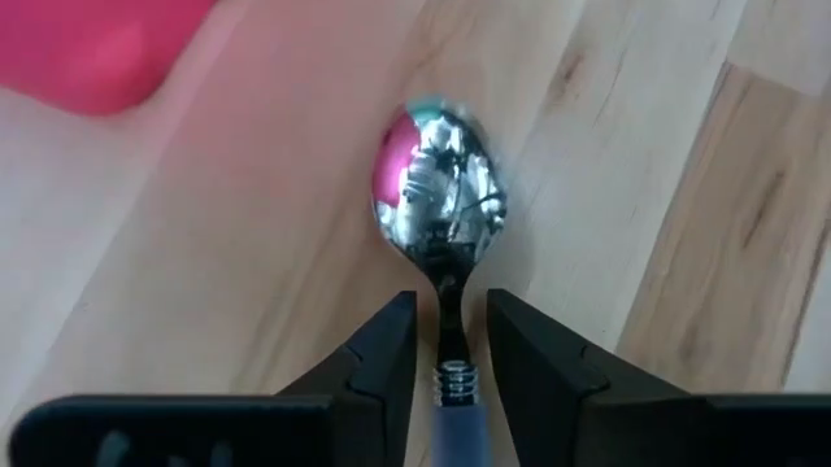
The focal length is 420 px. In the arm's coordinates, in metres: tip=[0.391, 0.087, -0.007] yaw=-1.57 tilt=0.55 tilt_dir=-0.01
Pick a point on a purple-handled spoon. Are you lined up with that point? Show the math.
Purple-handled spoon: at (438, 209)
Spot straight below the gripper: (457, 311)
Gap right in the image: about -0.005 m
Gap up in the image: about 0.023 m
Image right, in the arm's axes = (cos(yaw), sin(yaw)) = (cos(-1.57), sin(-1.57)) = (0.001, -1.000)
Image up, in the arm's axes = (-sin(yaw), cos(yaw)) = (1.000, 0.001)
Move = gap right * image right + gap up * image up = -0.005 * (0.001, -1.000) + 0.023 * (1.000, 0.001) = (0.023, 0.005) m
Goal = tip + move = (0.391, 0.087) + (0.023, 0.005) = (0.414, 0.092) m
Length of the move = sqrt(0.023^2 + 0.005^2) = 0.024 m
Lined up (within 0.02 m)? 0.024 >= 0.02, so no
